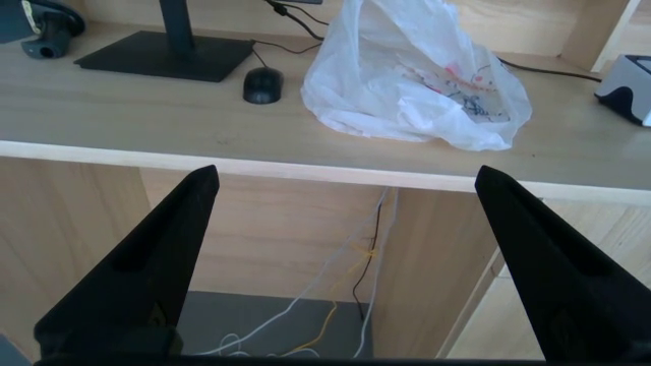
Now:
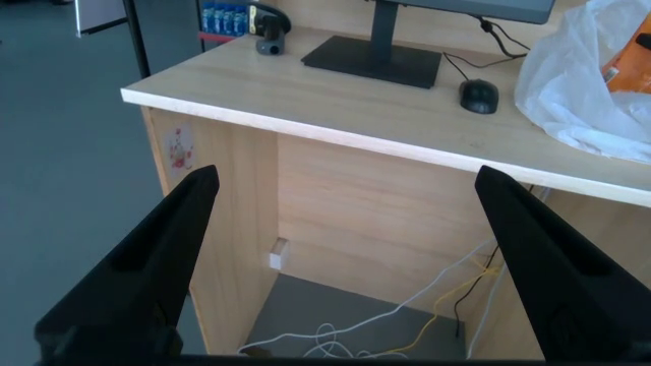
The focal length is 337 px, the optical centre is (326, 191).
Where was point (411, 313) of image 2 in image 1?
[311, 305]
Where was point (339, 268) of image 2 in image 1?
[235, 274]
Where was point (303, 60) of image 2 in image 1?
[77, 62]
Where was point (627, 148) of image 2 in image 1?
[378, 127]
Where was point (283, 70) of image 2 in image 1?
[46, 76]
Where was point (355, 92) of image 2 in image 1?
[124, 93]
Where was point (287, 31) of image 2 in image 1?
[79, 28]
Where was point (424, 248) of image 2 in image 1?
[311, 240]
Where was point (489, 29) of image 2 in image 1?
[285, 12]
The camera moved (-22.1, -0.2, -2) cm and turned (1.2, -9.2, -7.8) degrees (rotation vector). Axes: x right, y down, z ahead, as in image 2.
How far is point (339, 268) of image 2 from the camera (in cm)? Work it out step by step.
In image 1: (235, 274)
Lens distortion: small
With the camera's turn undone = (235, 274) rotated by (-1.2, 9.2, 7.8) degrees = (280, 270)
Parallax in x = 280 − 339 = -59 px
Pixels from centre = 280 − 326 = -46 px
Depth = (focal length × move right − pixels from centre × move ahead) ÷ parallax = (337 × (-22.1) − (-46) × (-2)) ÷ (-59) = (-7447.7 − 92) ÷ (-59) = -7539.7 ÷ (-59) = 127.8 cm
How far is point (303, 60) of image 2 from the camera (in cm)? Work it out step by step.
In image 1: (77, 62)
Lens distortion: small
With the camera's turn undone = (77, 62) rotated by (-1.2, 9.2, 7.8) degrees = (170, 56)
Parallax in x = 170 − 303 = -133 px
Pixels from centre = 170 − 326 = -156 px
Depth = (focal length × move right − pixels from centre × move ahead) ÷ parallax = (337 × (-22.1) − (-156) × (-2)) ÷ (-133) = (-7447.7 − 312) ÷ (-133) = -7759.7 ÷ (-133) = 58.3 cm
